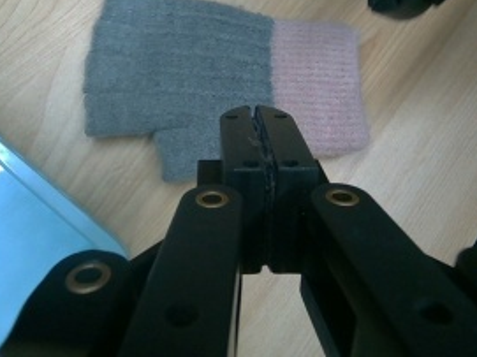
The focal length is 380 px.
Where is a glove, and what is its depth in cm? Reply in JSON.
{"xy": [192, 58], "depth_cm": 22.1}
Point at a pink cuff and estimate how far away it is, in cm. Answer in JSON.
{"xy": [315, 83], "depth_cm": 23.2}
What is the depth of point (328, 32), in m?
0.239
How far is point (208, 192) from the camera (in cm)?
8.1
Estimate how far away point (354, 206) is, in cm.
7.5
